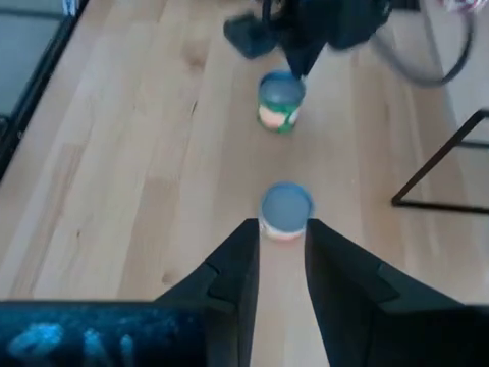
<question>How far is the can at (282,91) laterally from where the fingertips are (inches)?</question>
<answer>1.6 inches to the right.</answer>
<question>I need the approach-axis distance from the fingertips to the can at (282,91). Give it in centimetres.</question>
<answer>Approx. 34.8 centimetres.</answer>
